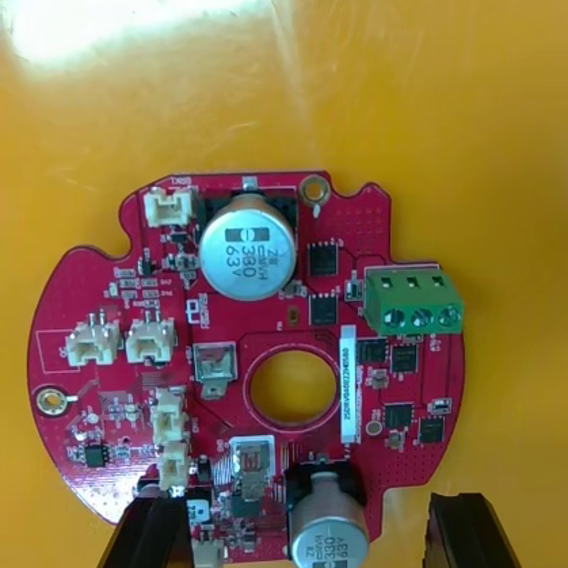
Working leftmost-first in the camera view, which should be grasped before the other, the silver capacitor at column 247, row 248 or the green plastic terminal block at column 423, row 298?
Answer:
the silver capacitor
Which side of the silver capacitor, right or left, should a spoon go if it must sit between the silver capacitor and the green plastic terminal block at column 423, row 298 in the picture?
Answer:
right
